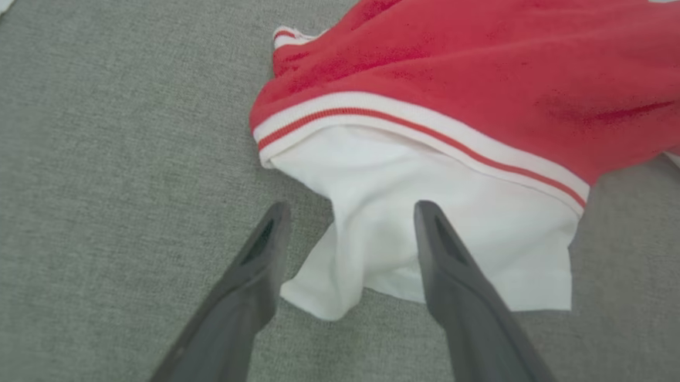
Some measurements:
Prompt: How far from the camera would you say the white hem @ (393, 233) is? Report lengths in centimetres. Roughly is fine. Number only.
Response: 15

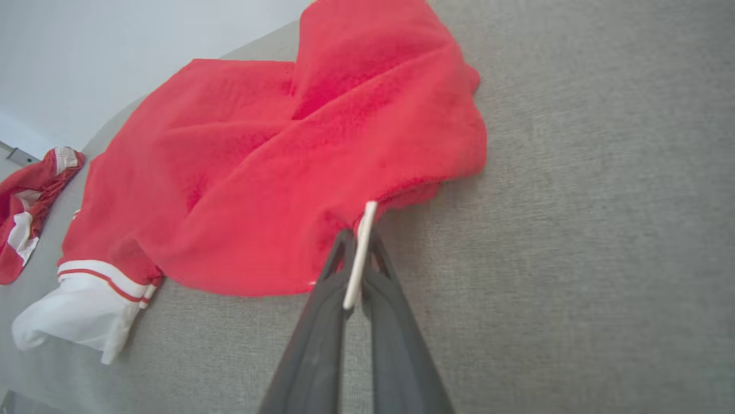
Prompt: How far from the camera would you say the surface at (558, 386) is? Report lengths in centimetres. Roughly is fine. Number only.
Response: 10

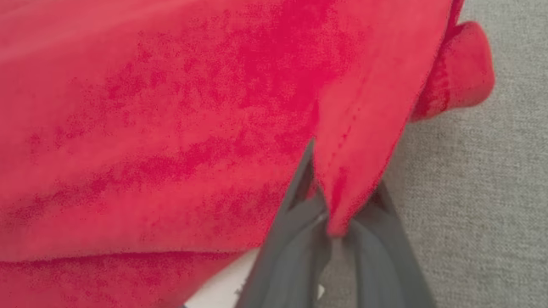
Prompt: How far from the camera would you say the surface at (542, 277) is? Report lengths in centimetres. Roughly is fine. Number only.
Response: 12

